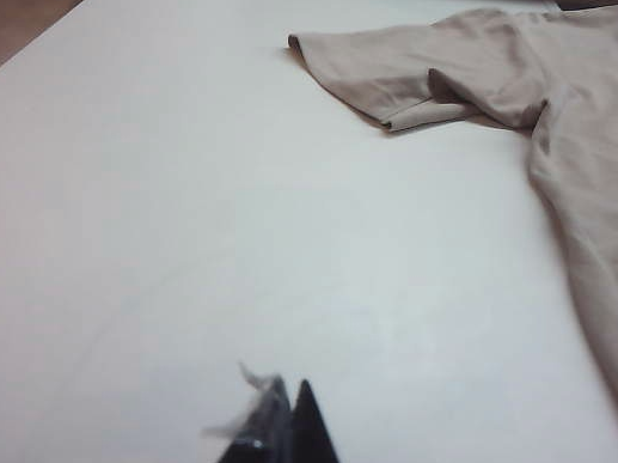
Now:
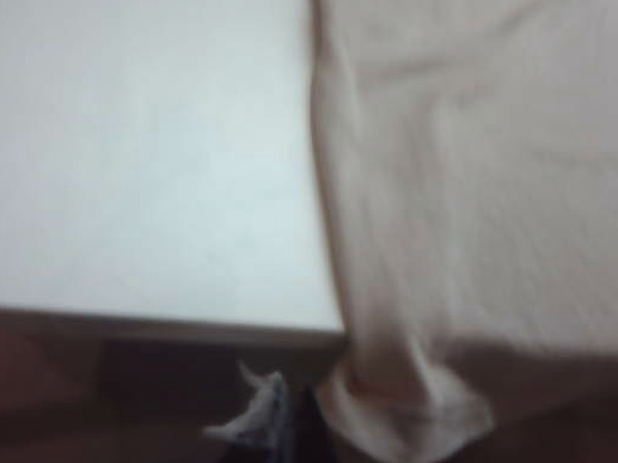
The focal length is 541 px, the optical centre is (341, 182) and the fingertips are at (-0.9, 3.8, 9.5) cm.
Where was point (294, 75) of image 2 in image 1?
[550, 279]
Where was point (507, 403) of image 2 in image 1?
out of view
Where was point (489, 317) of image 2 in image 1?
out of view
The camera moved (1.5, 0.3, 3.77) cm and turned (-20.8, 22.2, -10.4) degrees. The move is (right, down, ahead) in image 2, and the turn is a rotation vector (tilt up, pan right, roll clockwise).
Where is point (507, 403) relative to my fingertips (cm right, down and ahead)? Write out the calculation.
Match in image 1: out of view, so can't triangulate
Depth ≈ 27.6 cm
Right of the camera = (x - centre x) × depth / focal length = (507 - 341) × 27.6 / 541 = 8.5 cm
Down from the camera = (y - centre y) × depth / focal length = (403 - 182) × 27.6 / 541 = 11.3 cm
From the fingertips = (right, down, depth) - fingertips = (8.5, 11.3, 27.6) - (-0.9, 3.8, 9.5) = (9.4, 7.5, 18.1) cm
If I closed now, would that point be between the fingertips? no
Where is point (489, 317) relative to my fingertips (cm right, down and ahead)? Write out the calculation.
Match in image 1: out of view, so can't triangulate
Depth ≈ 25.0 cm
Right of the camera = (x - centre x) × depth / focal length = (489 - 341) × 25.0 / 541 = 6.8 cm
Down from the camera = (y - centre y) × depth / focal length = (317 - 182) × 25.0 / 541 = 6.2 cm
From the fingertips = (right, down, depth) - fingertips = (6.8, 6.2, 25.0) - (-0.9, 3.8, 9.5) = (7.7, 2.4, 15.5) cm
If I closed now, would that point be between the fingertips? no
